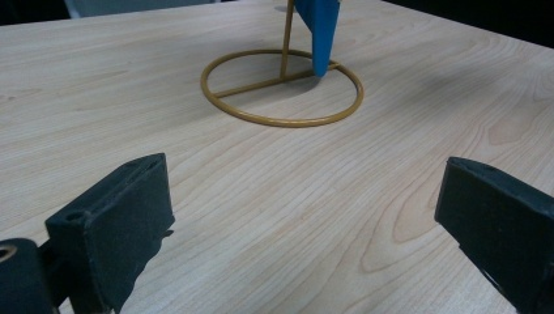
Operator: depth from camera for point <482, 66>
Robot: Roughly 36.4 cm.
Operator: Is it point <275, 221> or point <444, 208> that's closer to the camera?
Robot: Point <444, 208> is closer to the camera.
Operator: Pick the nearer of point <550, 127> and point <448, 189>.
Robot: Point <448, 189> is nearer the lens.
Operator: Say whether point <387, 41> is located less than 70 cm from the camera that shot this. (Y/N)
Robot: Y.
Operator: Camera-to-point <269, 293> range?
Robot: 12.7 cm, roughly.
